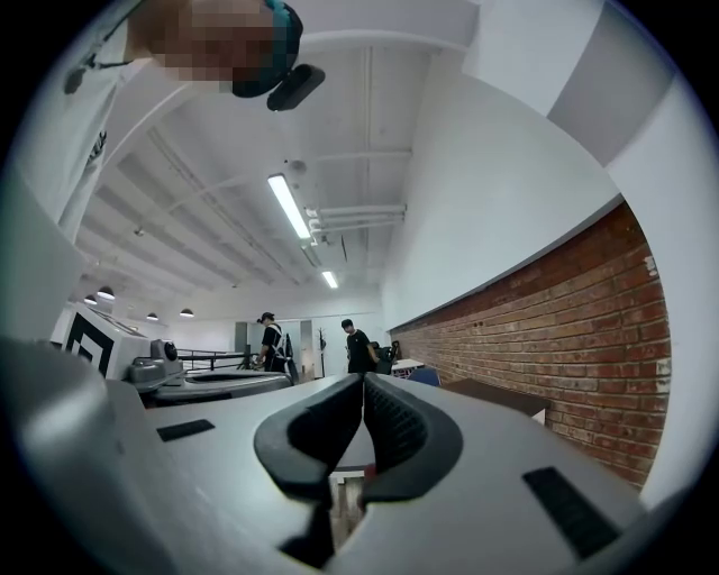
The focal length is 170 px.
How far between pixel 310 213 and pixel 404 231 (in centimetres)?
139.0

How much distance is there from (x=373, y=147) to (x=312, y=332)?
17.860 feet

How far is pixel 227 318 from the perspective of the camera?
17.209ft

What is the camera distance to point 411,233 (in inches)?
85.19

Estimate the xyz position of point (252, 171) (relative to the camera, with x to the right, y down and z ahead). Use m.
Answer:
(-1.522, -1.645, 1.832)

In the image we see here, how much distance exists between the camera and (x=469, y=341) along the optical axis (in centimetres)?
128.7

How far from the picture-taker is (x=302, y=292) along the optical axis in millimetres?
5986

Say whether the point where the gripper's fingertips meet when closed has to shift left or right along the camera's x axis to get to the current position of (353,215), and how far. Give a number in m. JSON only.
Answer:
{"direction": "left", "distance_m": 0.127}

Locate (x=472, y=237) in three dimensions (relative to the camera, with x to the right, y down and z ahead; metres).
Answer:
(0.714, -0.345, 0.977)

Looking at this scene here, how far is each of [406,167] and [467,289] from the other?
1.828 metres

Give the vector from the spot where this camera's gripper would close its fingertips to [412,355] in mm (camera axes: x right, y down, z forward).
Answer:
(961, 1186, 2967)

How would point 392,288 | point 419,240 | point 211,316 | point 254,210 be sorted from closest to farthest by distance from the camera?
point 419,240 < point 254,210 < point 392,288 < point 211,316

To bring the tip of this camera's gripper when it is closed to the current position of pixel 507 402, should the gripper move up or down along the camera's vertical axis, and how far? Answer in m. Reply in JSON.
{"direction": "down", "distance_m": 0.528}

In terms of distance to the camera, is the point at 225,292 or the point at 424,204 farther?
the point at 225,292

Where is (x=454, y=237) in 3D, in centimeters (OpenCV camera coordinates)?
(70.4, -40.7, 119.3)

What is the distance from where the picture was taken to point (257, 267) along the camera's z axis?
493.2 centimetres

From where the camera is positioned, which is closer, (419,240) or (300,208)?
(419,240)

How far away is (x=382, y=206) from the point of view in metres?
2.188

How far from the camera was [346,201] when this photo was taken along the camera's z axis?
2.610 metres

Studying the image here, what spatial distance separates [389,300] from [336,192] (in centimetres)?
287.3

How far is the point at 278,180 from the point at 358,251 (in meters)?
2.566

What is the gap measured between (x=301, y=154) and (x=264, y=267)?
13.631 feet

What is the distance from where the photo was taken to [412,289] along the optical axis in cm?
236.0

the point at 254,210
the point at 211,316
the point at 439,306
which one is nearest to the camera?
the point at 439,306

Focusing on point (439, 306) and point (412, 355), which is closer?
point (439, 306)

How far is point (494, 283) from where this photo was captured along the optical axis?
0.966 metres

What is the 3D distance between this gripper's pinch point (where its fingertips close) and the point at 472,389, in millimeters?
1337
